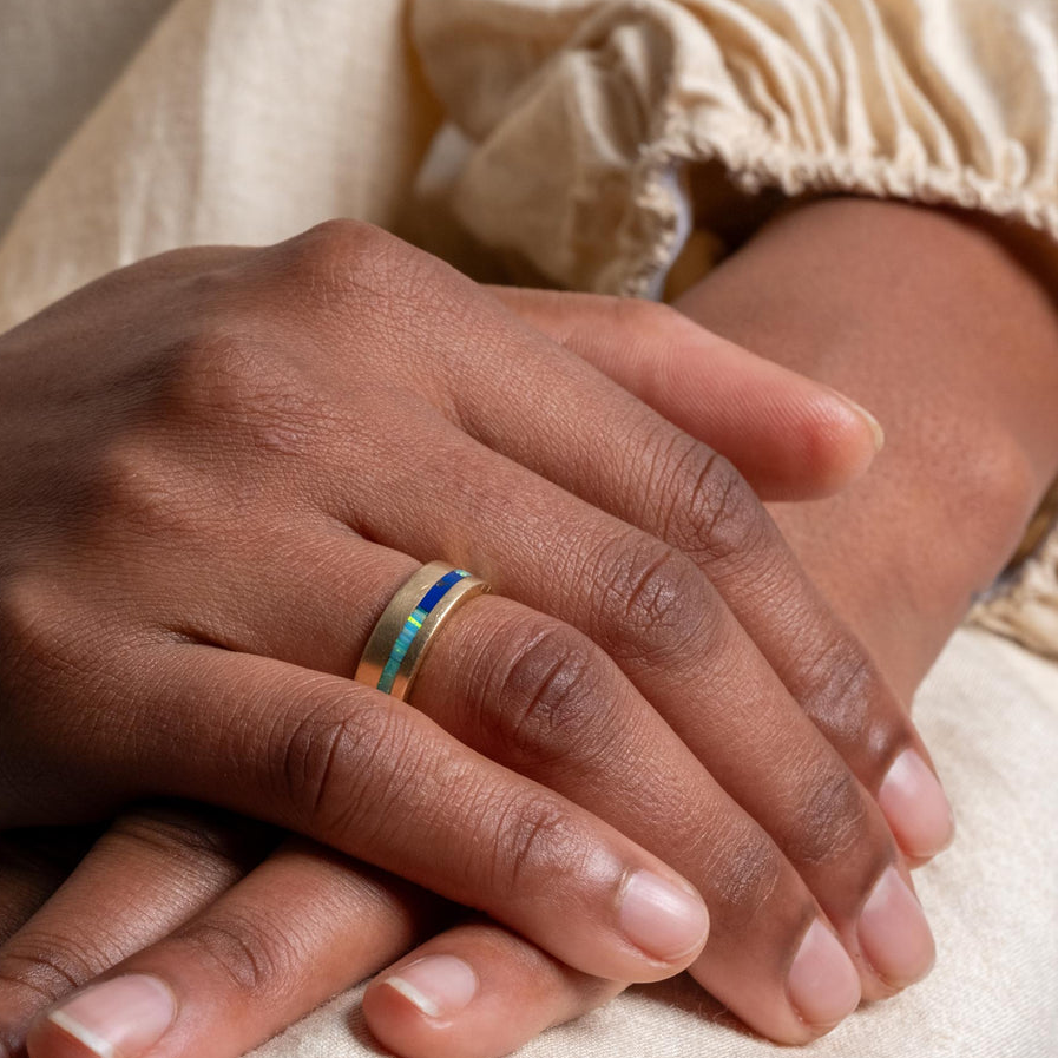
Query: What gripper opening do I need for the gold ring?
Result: About 7 mm
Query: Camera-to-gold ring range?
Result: About 274 mm
